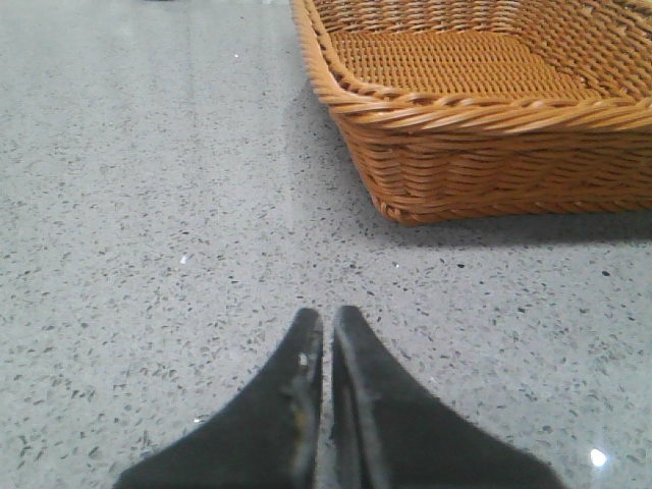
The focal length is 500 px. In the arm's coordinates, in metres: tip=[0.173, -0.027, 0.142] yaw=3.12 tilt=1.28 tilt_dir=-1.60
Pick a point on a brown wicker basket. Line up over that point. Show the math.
Brown wicker basket: at (474, 109)
Spot straight below the gripper: (313, 455)
Offset right in the image ≈ 0.047 m
Offset up in the image ≈ 0.086 m
Image right, in the arm's axes = (cos(yaw), sin(yaw)) = (cos(3.12), sin(3.12)) = (-1.000, 0.022)
Image up, in the arm's axes = (-sin(yaw), cos(yaw)) = (-0.022, -1.000)
Move = offset right × image right + offset up × image up = 0.047 × (-1.000, 0.022) + 0.086 × (-0.022, -1.000) = (-0.049, -0.085) m
New position = tip + move = (0.173, -0.027) + (-0.049, -0.085) = (0.124, -0.112) m
Length of the move = √((-0.049)² + (-0.085)²) = 0.098 m
Lined up already (within 0.02 m)? 0.098 ≥ 0.02, so no
